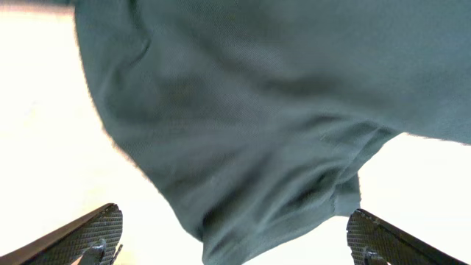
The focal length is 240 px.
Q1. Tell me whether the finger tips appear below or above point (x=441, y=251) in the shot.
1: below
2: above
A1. 2

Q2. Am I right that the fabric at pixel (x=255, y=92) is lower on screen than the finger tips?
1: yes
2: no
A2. 2

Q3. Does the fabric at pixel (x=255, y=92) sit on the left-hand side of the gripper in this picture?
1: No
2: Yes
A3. 1

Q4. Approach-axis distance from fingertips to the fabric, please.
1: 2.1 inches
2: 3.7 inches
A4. 2

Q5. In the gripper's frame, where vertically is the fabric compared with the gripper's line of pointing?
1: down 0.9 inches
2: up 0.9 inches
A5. 2

